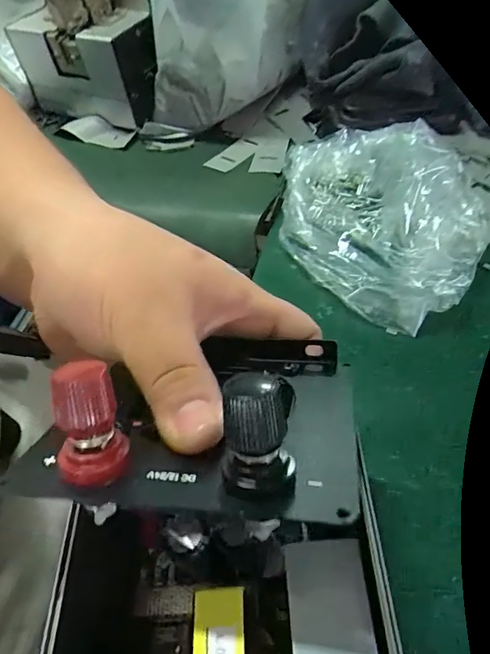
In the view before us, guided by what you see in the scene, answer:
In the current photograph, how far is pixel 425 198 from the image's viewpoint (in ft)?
0.97

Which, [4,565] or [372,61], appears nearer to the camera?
[4,565]

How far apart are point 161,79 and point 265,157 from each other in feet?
0.36

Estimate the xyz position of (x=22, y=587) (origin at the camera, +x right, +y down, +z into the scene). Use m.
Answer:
(-0.099, 0.116, 0.209)

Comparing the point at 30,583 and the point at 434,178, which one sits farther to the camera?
the point at 434,178

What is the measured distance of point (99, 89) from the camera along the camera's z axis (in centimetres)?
41.0

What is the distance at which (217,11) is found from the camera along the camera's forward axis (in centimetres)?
37.6

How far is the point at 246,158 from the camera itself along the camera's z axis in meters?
0.38

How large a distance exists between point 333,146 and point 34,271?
25.5cm

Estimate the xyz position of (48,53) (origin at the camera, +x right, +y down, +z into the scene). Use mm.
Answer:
(-173, -240, 413)

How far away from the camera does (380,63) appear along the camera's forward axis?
1.220 feet

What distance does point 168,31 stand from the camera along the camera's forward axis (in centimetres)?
36.3

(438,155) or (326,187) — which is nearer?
(438,155)

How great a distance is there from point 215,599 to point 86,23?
42.8 cm

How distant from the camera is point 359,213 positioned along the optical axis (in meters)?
0.33

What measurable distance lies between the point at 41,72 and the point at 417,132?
1.118ft

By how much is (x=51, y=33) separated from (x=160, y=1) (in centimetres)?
10.4

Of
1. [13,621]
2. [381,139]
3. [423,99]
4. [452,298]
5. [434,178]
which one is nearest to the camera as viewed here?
[13,621]

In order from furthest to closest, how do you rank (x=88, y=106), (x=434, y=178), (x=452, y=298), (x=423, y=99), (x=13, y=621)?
(x=88, y=106) > (x=423, y=99) > (x=434, y=178) > (x=452, y=298) > (x=13, y=621)

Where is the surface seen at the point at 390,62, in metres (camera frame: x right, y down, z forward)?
(0.113, -0.206, 0.365)

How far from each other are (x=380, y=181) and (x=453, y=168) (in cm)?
5.6

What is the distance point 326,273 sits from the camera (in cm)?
28.9

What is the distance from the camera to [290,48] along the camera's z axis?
1.329 feet
